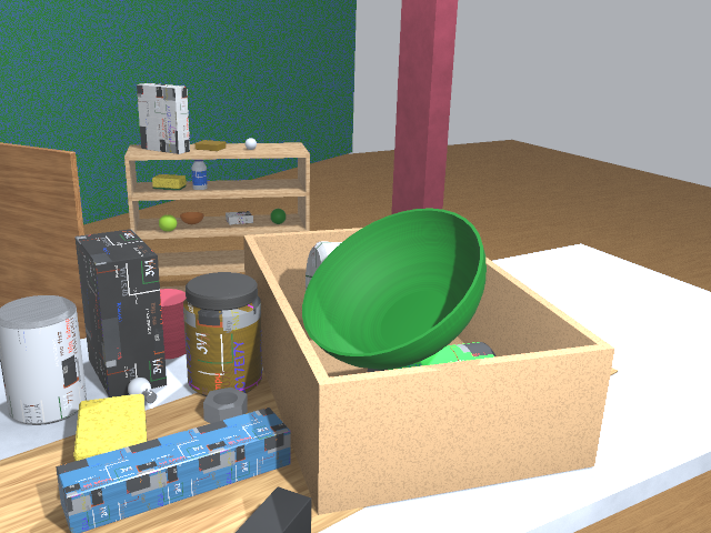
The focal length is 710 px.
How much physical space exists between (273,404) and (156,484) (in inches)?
7.20

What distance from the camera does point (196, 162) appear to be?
2.400 metres

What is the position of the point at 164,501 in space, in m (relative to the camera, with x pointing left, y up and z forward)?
(0.156, -0.192, 0.576)

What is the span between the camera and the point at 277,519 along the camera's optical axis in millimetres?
516

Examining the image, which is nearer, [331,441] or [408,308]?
[331,441]

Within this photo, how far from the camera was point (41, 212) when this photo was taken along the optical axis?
1.393 meters

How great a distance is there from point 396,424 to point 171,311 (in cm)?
34.7

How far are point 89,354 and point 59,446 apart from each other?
16.9 centimetres

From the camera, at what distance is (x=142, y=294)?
717mm

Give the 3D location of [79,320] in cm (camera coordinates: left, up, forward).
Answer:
(56.8, -11.1, 144.6)

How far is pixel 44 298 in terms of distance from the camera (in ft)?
2.304

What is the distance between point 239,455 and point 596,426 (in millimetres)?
315

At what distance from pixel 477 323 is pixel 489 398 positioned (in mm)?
255

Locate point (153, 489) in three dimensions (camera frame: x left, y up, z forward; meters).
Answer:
(0.162, -0.180, 0.567)

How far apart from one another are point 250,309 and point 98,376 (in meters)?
0.201

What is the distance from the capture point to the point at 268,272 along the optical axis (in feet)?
2.471

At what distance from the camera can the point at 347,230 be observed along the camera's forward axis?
0.904 meters

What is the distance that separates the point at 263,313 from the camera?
0.766 metres

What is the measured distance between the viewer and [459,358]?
0.698 metres
